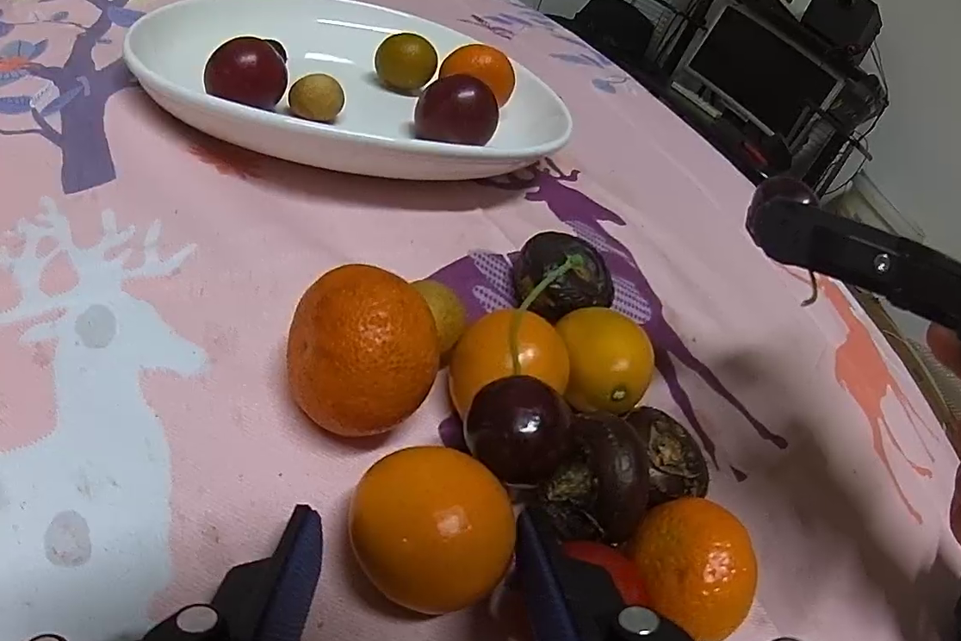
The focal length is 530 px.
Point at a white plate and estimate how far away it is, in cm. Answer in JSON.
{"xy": [327, 34], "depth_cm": 30.6}
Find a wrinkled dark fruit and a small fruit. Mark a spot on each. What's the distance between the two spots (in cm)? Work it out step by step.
Wrinkled dark fruit: at (585, 287), depth ≈ 19.3 cm
Small fruit: at (432, 528), depth ≈ 10.3 cm
Difference across the image ≈ 9.1 cm
Depth difference = 19.3 - 10.3 = 9.0 cm
Total distance = √(difference across the image² + depth difference²) = √(9.1² + 9.0²) = 12.8 cm
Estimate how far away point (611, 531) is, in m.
0.126
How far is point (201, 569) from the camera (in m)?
0.111
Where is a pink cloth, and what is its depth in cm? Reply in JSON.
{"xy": [73, 458], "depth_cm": 11.4}
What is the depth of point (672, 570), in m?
0.115
